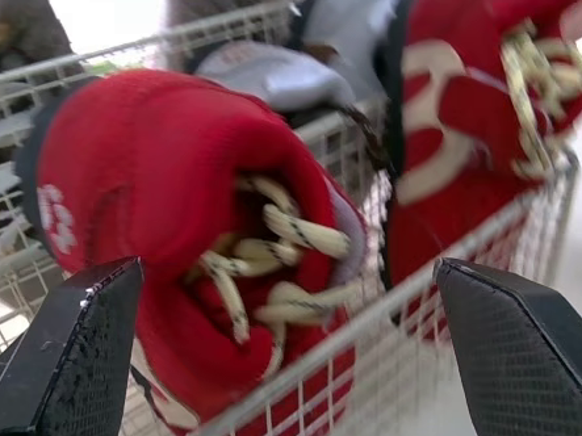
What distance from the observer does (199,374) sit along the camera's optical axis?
11.7 cm

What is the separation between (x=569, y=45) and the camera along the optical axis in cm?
21.2

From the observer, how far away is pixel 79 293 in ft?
0.242

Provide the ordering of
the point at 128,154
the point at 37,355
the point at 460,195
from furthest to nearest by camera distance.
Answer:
the point at 460,195
the point at 128,154
the point at 37,355

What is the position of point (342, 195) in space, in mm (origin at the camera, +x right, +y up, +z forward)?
(13, 6, 140)

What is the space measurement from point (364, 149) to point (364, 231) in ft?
0.327

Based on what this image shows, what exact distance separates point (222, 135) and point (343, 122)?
0.402 ft

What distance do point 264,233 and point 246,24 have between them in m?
0.167

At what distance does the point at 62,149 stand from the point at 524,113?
6.38 inches

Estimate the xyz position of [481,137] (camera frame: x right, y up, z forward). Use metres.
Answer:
(0.073, 0.031, 0.208)

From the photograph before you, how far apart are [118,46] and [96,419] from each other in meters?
0.192

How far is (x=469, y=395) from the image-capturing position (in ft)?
0.309

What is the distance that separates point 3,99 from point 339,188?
14.5cm

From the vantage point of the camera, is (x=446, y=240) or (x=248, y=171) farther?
(x=446, y=240)

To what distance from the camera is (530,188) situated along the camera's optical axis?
219mm

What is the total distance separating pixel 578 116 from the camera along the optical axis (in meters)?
0.216

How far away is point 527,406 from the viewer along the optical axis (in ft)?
0.243

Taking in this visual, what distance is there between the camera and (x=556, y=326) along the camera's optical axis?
0.073 meters

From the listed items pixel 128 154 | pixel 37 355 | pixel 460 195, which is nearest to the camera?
pixel 37 355

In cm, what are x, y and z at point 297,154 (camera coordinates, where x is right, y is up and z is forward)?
(0.1, 1.5, 12.7)

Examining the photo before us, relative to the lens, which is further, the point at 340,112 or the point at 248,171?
the point at 340,112

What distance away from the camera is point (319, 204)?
0.130 m

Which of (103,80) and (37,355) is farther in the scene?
(103,80)
